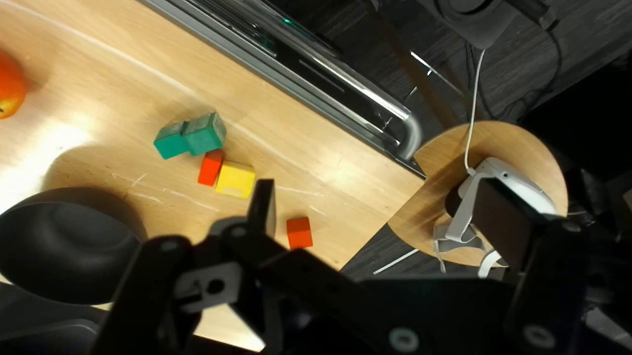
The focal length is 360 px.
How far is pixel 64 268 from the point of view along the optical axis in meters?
0.481

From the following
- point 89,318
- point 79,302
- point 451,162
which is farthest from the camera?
point 89,318

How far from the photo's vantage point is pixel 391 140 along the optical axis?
50.7 cm

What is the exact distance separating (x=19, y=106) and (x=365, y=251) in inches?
67.52

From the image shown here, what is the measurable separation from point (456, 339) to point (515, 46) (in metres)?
1.531

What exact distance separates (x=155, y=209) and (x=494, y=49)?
1.318 m

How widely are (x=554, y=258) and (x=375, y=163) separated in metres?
0.392

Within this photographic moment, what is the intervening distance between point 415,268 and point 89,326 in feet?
5.085

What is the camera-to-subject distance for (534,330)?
68 mm

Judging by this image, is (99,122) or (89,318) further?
(89,318)

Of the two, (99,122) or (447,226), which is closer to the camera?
(99,122)

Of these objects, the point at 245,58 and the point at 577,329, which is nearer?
the point at 577,329

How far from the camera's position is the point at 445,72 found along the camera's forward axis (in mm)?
1290

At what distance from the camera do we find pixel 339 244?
55.5 cm

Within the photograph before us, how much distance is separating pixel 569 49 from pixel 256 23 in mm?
1436

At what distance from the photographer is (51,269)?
469 mm

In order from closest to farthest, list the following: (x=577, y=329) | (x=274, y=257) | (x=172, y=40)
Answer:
(x=577, y=329)
(x=274, y=257)
(x=172, y=40)

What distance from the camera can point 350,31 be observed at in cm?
124.9

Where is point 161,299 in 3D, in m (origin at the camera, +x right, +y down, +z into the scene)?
(-0.036, 0.028, 0.084)

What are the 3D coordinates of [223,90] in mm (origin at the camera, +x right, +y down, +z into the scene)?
(-105, -100, 407)

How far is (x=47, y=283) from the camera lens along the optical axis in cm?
46.3

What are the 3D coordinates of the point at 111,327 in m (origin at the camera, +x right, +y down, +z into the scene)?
(-0.044, 0.031, 0.077)

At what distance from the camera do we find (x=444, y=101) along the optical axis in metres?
0.730
